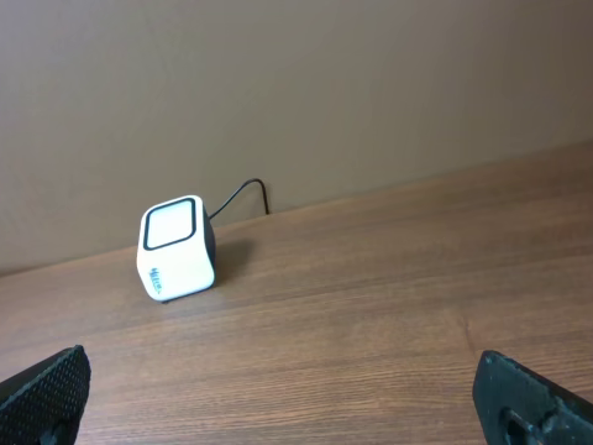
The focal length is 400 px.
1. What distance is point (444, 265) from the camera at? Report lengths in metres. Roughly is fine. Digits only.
0.41
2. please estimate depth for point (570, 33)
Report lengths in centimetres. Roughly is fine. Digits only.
51
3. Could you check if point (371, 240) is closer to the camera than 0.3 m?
No
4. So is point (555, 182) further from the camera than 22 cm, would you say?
Yes
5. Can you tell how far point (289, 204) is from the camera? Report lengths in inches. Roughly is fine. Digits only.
25
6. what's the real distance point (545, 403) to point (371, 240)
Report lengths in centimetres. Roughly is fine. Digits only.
43
